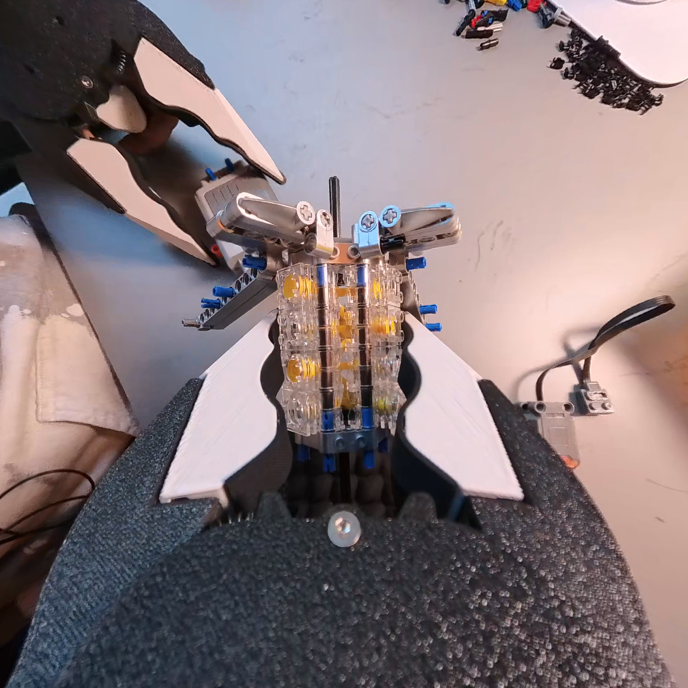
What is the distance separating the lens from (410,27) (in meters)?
0.278

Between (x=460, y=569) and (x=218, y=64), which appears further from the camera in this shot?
(x=218, y=64)

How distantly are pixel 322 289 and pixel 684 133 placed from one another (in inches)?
13.77

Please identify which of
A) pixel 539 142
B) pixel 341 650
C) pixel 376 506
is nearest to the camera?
pixel 341 650

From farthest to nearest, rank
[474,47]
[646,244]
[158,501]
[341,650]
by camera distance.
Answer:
[474,47] → [646,244] → [158,501] → [341,650]

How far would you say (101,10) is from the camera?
15.5 centimetres

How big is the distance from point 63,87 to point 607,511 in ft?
1.354

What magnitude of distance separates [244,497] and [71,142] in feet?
0.784

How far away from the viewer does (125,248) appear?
247 millimetres

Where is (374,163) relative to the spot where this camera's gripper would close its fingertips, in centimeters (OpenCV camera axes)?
(2.7, -14.1, 9.7)

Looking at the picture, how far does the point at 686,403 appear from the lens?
0.196 meters

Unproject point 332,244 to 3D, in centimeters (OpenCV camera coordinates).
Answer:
(-0.4, -3.7, 10.6)

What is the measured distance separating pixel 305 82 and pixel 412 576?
365mm

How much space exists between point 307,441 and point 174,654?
0.265ft

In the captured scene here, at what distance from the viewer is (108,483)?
63 millimetres

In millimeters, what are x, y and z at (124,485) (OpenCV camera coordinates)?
(-47, 30, 62)

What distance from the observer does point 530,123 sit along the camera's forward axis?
24.8cm

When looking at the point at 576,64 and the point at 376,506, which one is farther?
the point at 576,64

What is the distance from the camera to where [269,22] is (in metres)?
0.290

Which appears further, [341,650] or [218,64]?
[218,64]

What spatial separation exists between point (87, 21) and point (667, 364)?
411 mm

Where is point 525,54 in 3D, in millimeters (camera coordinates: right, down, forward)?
(165, -264, 263)

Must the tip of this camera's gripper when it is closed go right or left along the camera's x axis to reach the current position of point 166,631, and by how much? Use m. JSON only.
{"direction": "left", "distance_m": 0.025}

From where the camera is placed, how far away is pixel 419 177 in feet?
0.802

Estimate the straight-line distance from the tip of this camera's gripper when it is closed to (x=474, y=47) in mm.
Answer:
311

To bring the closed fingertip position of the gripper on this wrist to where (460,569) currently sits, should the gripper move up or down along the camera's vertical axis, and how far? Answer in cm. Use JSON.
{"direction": "down", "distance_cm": 5.1}

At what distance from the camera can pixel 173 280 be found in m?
0.238
